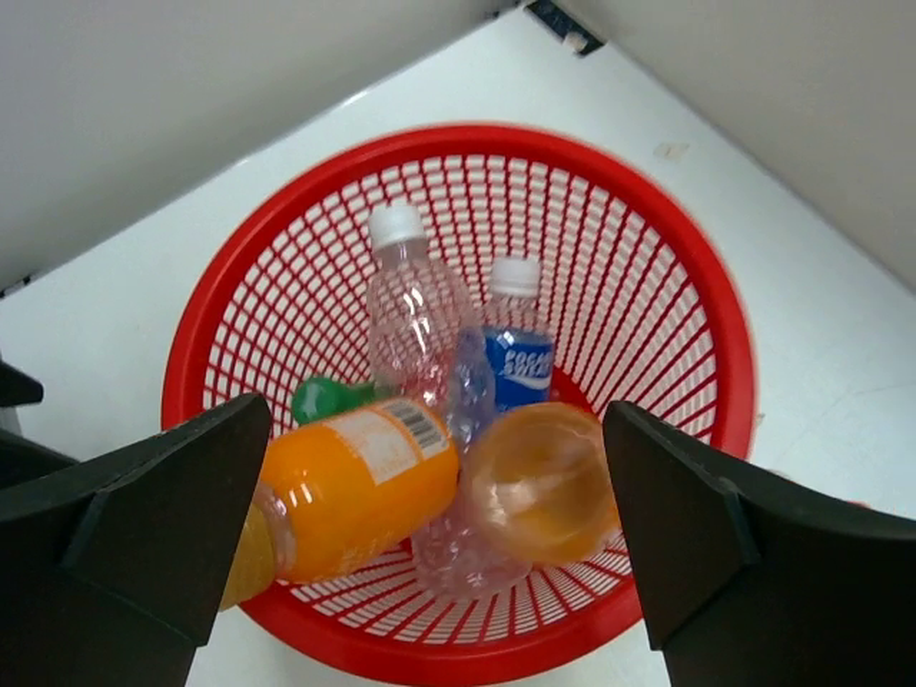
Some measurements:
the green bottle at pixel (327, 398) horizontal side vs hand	Left
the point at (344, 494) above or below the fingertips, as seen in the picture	Below
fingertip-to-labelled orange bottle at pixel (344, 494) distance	9.2 cm
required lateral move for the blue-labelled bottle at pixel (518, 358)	Right
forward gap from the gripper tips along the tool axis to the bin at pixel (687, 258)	11.7 cm
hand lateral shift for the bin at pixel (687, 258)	Right 11.2 cm
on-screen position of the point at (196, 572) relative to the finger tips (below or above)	Below
